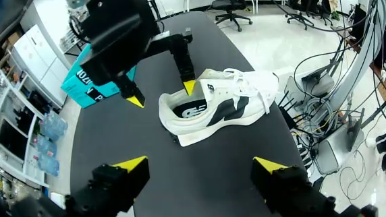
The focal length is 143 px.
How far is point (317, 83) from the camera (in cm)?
74.9
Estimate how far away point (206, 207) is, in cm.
23.2
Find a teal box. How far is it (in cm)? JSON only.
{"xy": [86, 83], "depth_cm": 38.1}
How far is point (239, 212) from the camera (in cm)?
21.4
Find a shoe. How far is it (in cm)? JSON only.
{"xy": [222, 103], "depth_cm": 26.0}
